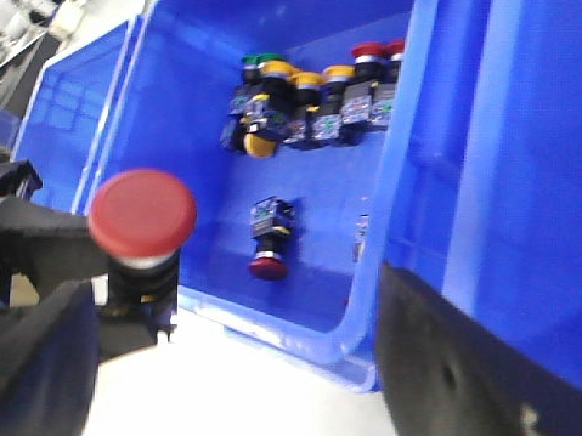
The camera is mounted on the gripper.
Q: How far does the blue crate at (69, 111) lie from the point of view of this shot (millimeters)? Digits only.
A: 1106
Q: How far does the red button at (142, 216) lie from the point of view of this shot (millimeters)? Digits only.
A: 208
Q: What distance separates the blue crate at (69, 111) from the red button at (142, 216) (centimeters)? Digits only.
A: 93.9
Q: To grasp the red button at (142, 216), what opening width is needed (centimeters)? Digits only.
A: 3.7
